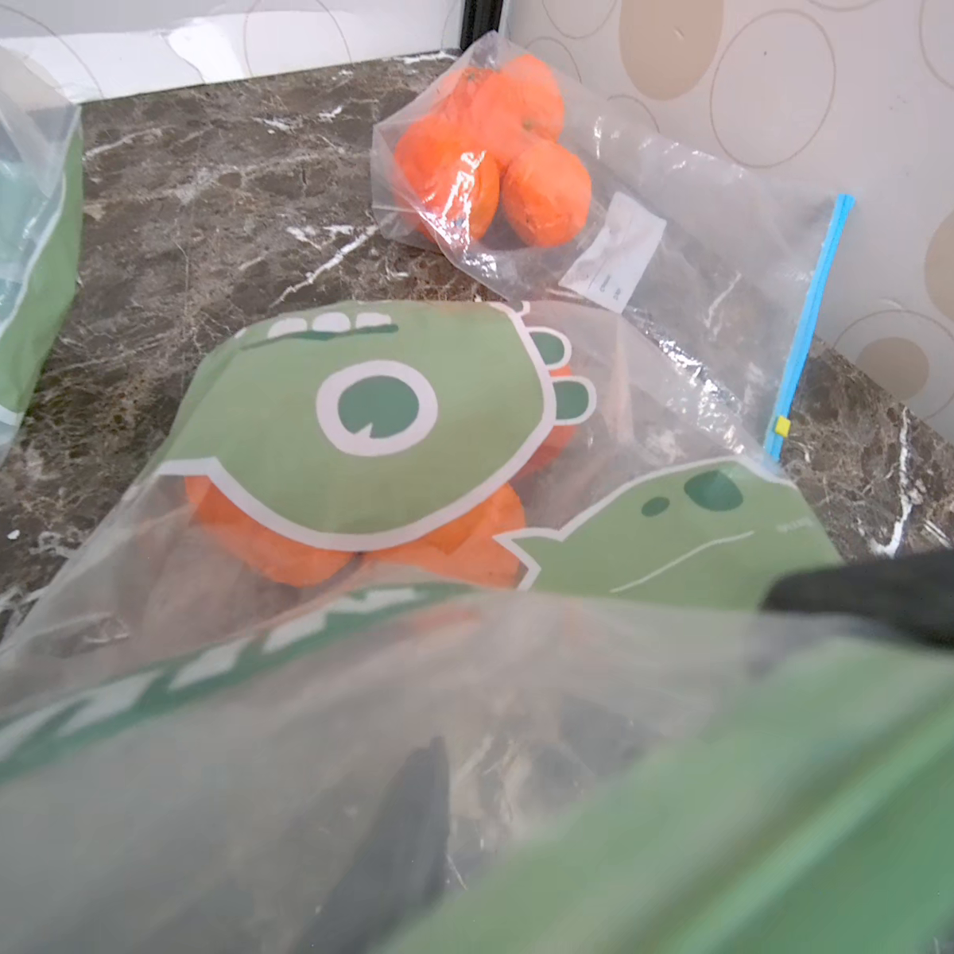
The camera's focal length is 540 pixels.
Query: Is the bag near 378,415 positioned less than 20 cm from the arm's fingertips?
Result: yes
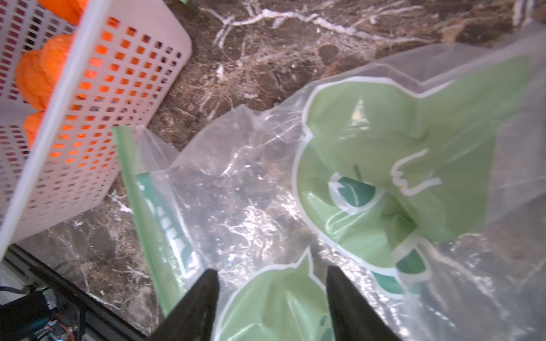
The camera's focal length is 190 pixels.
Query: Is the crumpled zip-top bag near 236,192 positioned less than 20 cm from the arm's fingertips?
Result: yes
